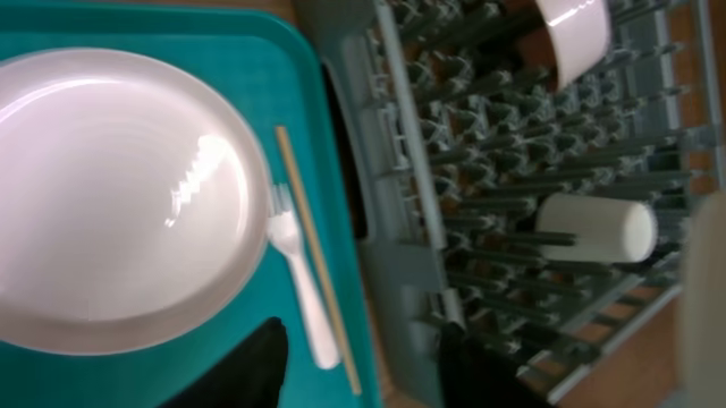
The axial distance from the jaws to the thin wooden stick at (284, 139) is 21.4cm.
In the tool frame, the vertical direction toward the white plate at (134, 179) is down.
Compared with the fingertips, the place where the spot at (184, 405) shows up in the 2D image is lower.
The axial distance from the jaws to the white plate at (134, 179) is 15.6cm.
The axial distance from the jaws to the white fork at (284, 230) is 18.1cm.
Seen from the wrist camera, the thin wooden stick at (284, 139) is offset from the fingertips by 6.3cm left.
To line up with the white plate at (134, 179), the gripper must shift left.
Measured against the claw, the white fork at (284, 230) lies left.
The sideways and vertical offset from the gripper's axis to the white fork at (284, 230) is 6.3cm left and 7.4cm down.
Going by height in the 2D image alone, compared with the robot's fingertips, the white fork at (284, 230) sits higher.
